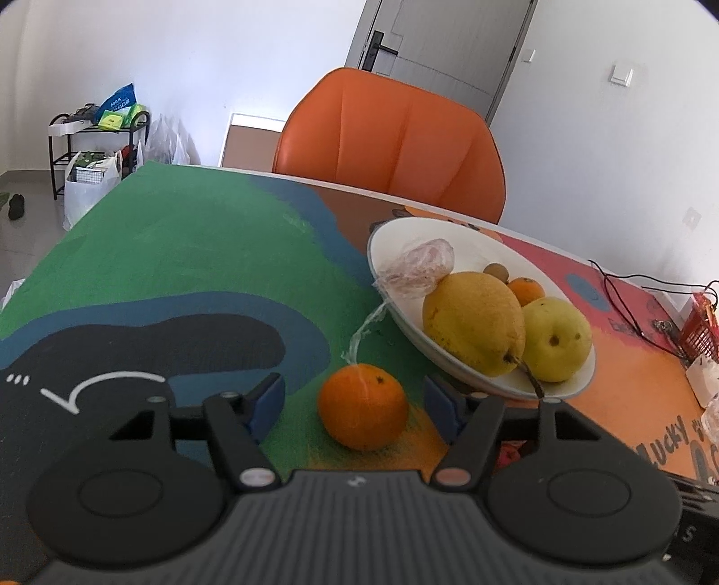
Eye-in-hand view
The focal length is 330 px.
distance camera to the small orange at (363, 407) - 137 mm
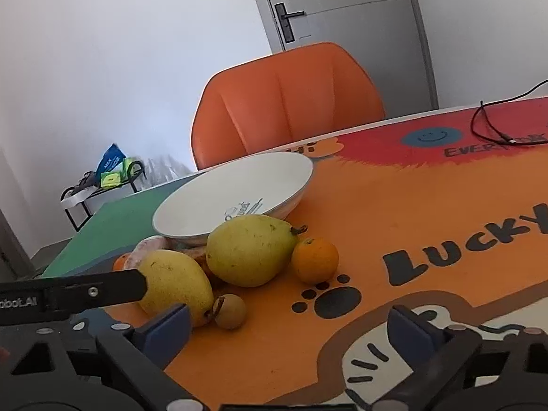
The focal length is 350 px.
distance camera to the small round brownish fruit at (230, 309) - 255 mm
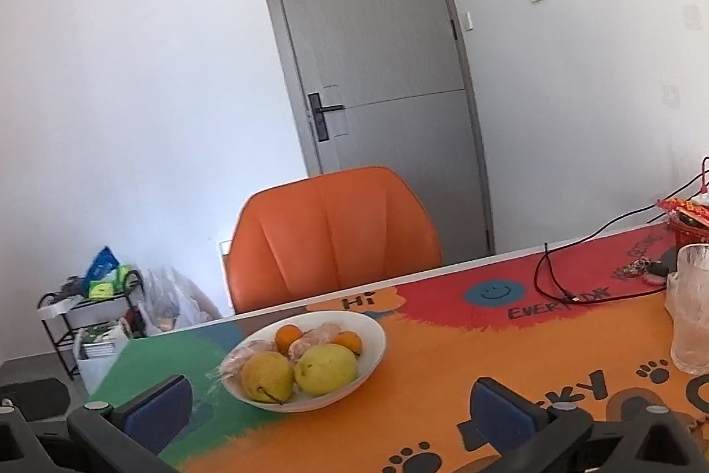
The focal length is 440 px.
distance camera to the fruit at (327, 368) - 440 mm
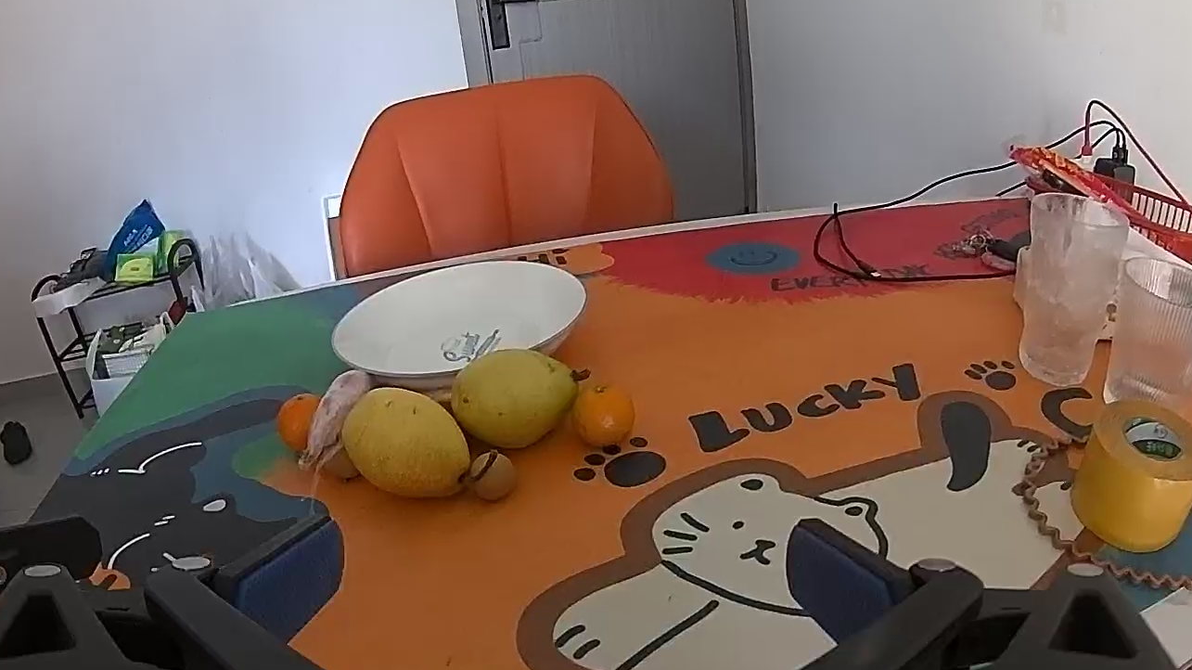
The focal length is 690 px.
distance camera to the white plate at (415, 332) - 580 mm
